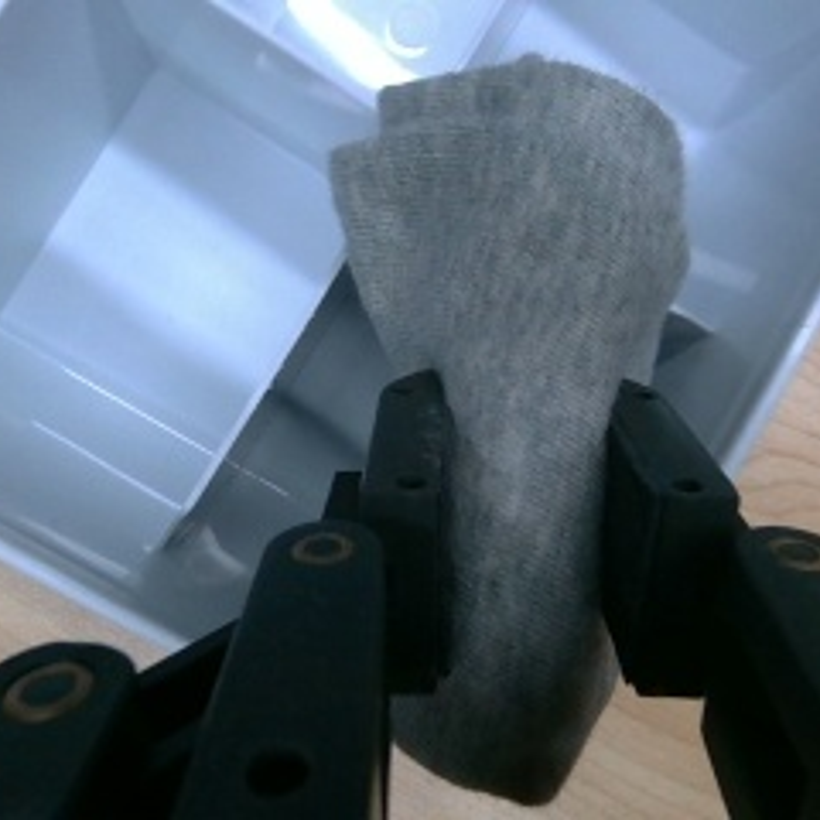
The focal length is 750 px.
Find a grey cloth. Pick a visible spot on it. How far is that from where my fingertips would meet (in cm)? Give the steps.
Where the fingertips would meet: at (512, 453), depth ~ 11.2 cm
Grey cloth: at (507, 196), depth ~ 8.8 cm
Ahead = object depth - fingertip depth = 8.8 - 11.2 = -2.4 cm
Right of the fingertips ~ -0.2 cm
Down from the fingertips ~ -3.2 cm
Distance = sqrt(ahead**2 + right**2 + down**2) = sqrt((-2.4)**2 + (-0.2)**2 + (-3.2)**2) = 4.0 cm
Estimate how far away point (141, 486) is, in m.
0.166
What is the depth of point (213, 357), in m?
0.166
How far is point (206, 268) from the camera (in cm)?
16.5
